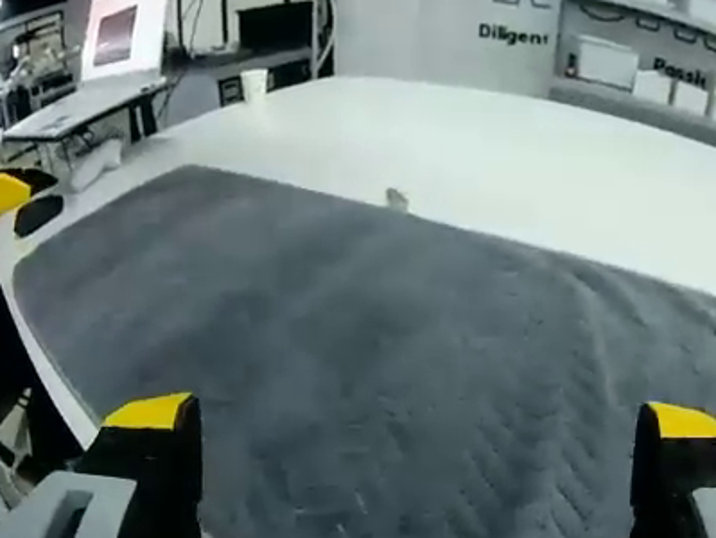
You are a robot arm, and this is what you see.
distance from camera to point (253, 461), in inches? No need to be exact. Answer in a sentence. Looking through the camera, point (253, 461) is about 7 inches away.
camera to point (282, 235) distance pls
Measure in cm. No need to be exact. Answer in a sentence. The camera is separated from point (282, 235) by 37 centimetres.
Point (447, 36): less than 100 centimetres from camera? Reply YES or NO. NO
